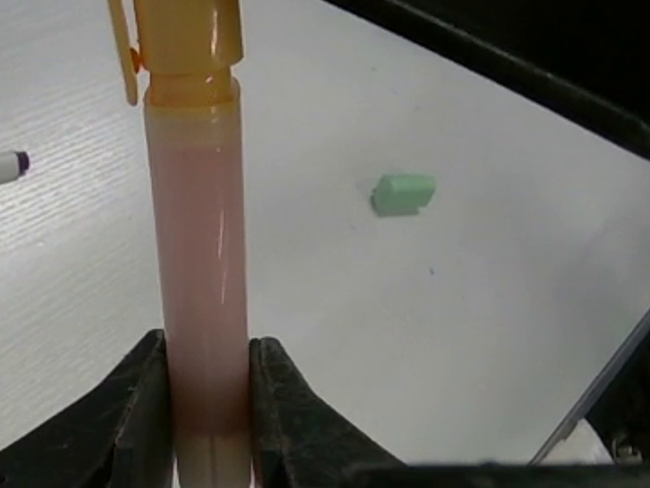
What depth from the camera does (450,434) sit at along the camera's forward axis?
17.73 inches

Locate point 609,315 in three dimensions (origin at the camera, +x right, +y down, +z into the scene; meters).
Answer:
(0.221, 0.056, 0.578)

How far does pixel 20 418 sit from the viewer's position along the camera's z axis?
12.21 inches

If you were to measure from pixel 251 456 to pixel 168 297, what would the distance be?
0.044m

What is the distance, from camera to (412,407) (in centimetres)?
44.1

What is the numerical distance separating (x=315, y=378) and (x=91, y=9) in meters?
0.252

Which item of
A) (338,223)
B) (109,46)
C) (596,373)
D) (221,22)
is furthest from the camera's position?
(596,373)

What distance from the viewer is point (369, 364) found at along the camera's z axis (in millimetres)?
433

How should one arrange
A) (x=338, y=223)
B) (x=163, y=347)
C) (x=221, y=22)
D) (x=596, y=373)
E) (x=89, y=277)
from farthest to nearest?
(x=596, y=373), (x=338, y=223), (x=89, y=277), (x=163, y=347), (x=221, y=22)

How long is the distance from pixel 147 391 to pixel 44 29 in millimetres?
338

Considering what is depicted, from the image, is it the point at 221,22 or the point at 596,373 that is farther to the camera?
the point at 596,373

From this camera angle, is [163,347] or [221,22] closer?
[221,22]

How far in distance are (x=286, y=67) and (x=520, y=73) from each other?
1.315 ft

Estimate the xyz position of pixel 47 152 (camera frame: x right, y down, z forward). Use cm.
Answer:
(-14.6, -4.8, 36.1)

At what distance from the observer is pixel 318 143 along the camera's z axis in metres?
0.470

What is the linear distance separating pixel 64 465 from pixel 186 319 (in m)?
0.043

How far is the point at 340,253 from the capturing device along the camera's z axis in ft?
1.472

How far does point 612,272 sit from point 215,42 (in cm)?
55.9

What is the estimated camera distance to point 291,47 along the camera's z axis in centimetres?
48.4

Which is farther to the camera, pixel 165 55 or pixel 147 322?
pixel 147 322

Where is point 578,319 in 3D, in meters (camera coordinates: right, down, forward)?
(0.190, 0.057, 0.557)

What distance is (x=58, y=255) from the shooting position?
34.6 cm

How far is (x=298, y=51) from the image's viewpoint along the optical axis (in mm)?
488
